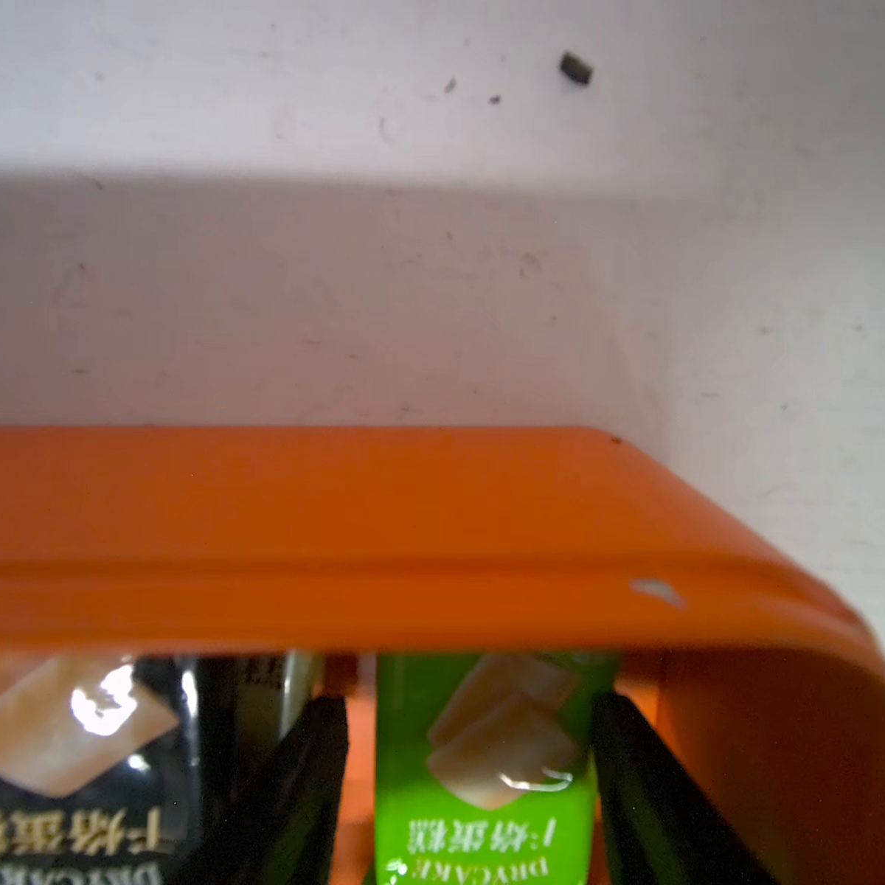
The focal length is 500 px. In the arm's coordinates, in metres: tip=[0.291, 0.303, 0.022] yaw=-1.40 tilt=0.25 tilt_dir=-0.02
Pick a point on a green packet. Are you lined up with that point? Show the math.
Green packet: pixel (485, 772)
Where the gripper would land: (465, 721)
Gap right in the image ≈ 0.003 m
Gap up in the image ≈ 0.005 m (as if seen from straight overhead; perspective puts the point's pixel below the landing spot)
Image right, in the arm's axes = (cos(yaw), sin(yaw)) = (cos(-1.40), sin(-1.40)) = (0.170, -0.985)
Image up, in the arm's axes = (-sin(yaw), cos(yaw)) = (0.985, 0.170)
Move = gap right × image right + gap up × image up = 0.003 × (0.170, -0.985) + 0.005 × (0.985, 0.170) = (0.005, -0.002) m
Goal = tip + move = (0.291, 0.303) + (0.005, -0.002) = (0.296, 0.301) m
Distance to move = √(0.005² + (-0.002)²) = 0.005 m
Lined up (within 0.02 m)? 0.005 < 0.02, so yes
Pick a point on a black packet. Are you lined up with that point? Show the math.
Black packet: pixel (91, 806)
Where the gripper would land: (465, 721)
Gap right in the image ≈ -0.053 m
Gap up in the image ≈ 0.008 m (as if seen from straight overhead; perspective puts the point's pixel below the landing spot)
Image right, in the arm's axes = (cos(yaw), sin(yaw)) = (cos(-1.40), sin(-1.40)) = (0.170, -0.985)
Image up, in the arm's axes = (-sin(yaw), cos(yaw)) = (0.985, 0.170)
Move = gap right × image right + gap up × image up = -0.053 × (0.170, -0.985) + 0.008 × (0.985, 0.170) = (-0.001, 0.054) m
Goal = tip + move = (0.291, 0.303) + (-0.001, 0.054) = (0.290, 0.357) m
Distance to move = √((-0.001)² + 0.054²) = 0.054 m
Lined up (within 0.02 m)? 0.054 ≥ 0.02, so no
